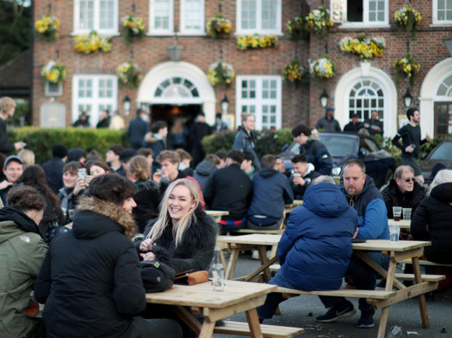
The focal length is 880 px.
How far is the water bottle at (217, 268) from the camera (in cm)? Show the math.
Edge pixels: (215, 246), (218, 291)
True size ≈ 30.1 cm
Size in pixels = √((218 − 215)² + (291 − 246)²) = 45 px
Distance from the camera = focal length × true size / size in pixels = 880 × 30.1 / 45 = 588.6 cm
